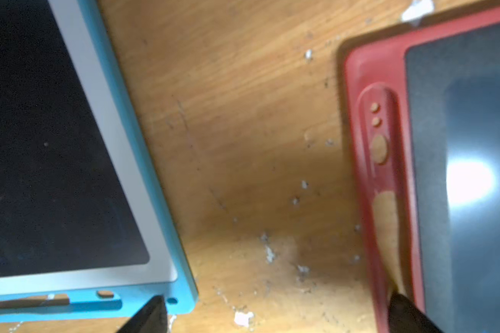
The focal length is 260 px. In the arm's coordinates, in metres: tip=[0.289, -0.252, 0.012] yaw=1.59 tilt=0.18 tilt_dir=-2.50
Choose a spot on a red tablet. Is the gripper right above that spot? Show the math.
Red tablet: pixel (488, 100)
Where the gripper would land: (270, 300)
Error right in the picture: about 0.055 m
Error up in the picture: about 0.071 m
Picture right, in the arm's axes = (cos(yaw), sin(yaw)) = (cos(1.59), sin(1.59)) = (-0.019, 1.000)
Picture up, in the arm's axes = (-sin(yaw), cos(yaw)) = (-1.000, -0.019)
Move = error right * picture right + error up * picture up = 0.055 * (-0.019, 1.000) + 0.071 * (-1.000, -0.019) = (-0.072, 0.054) m
New position = tip + move = (0.289, -0.252) + (-0.072, 0.054) = (0.217, -0.198) m
Length of the move = sqrt((-0.072)^2 + 0.054^2) = 0.090 m
Lined up (within 0.02 m)? 0.090 >= 0.02, so no
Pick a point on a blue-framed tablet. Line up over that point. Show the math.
Blue-framed tablet: pixel (37, 232)
Where the gripper would land: (270, 300)
Error right in the picture: about -0.091 m
Error up in the picture: about 0.023 m
Picture right, in the arm's axes = (cos(yaw), sin(yaw)) = (cos(1.59), sin(1.59)) = (-0.019, 1.000)
Picture up, in the arm's axes = (-sin(yaw), cos(yaw)) = (-1.000, -0.019)
Move = error right * picture right + error up * picture up = -0.091 * (-0.019, 1.000) + 0.023 * (-1.000, -0.019) = (-0.021, -0.091) m
New position = tip + move = (0.289, -0.252) + (-0.021, -0.091) = (0.268, -0.343) m
Length of the move = sqrt((-0.021)^2 + (-0.091)^2) = 0.093 m
Lined up already (within 0.02 m)? 0.093 >= 0.02, so no
